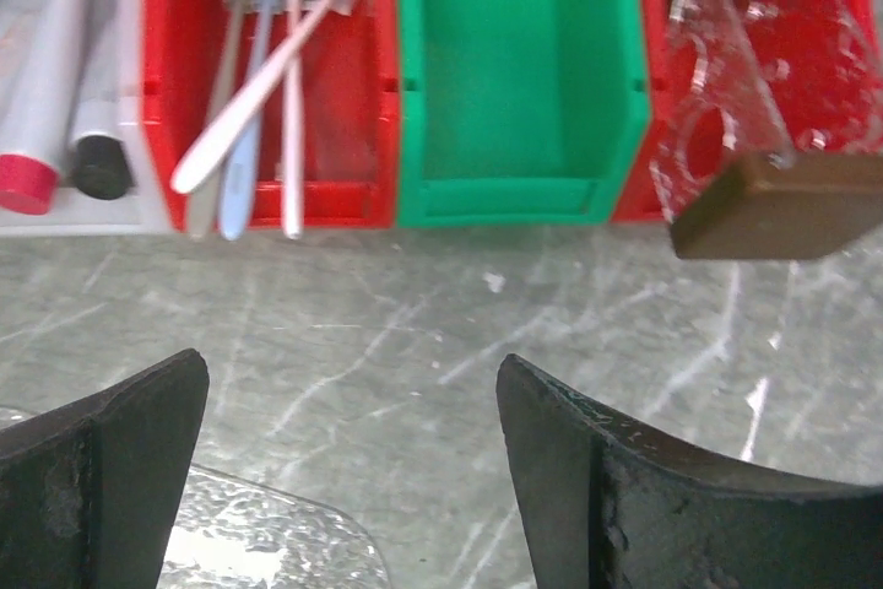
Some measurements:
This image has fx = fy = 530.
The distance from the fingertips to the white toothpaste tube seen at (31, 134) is 21.0 cm.
